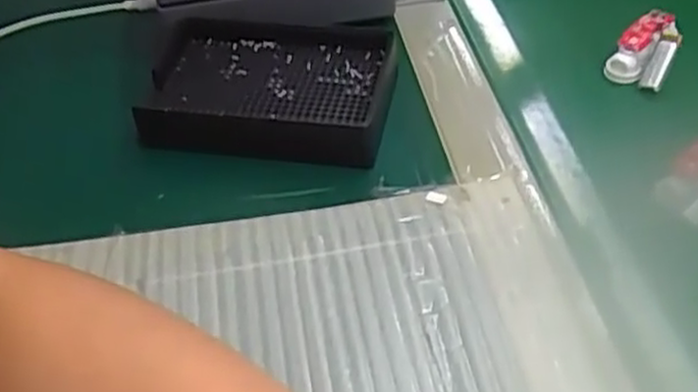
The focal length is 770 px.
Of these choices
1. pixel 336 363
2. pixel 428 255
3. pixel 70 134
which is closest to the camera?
pixel 336 363

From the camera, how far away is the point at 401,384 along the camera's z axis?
32.7 centimetres

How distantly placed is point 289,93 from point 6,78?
0.217m

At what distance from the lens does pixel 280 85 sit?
17.78 inches

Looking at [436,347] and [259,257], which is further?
[259,257]

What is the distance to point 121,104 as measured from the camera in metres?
0.526

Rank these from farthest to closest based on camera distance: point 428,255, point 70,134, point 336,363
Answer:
point 70,134 > point 428,255 > point 336,363

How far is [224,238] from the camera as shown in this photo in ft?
1.286

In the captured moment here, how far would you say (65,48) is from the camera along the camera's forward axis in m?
0.516

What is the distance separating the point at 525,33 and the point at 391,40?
295 millimetres

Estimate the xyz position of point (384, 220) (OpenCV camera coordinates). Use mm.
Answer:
(18, 12, 391)

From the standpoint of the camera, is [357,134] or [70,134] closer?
[357,134]

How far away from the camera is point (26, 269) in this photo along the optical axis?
0.969 ft

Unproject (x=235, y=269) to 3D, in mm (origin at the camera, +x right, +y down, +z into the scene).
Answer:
(-56, 36, 379)

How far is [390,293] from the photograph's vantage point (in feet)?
1.183

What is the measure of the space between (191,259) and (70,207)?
0.218 meters

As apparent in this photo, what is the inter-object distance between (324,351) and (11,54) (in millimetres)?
326

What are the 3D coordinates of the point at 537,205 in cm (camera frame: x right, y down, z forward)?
(9.7, 0.5, 39.9)

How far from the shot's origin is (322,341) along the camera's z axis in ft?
1.129

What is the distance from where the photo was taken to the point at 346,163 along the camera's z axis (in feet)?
1.401

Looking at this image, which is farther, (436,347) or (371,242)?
(371,242)

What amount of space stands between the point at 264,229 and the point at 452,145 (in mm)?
120

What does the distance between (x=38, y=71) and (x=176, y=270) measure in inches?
9.00
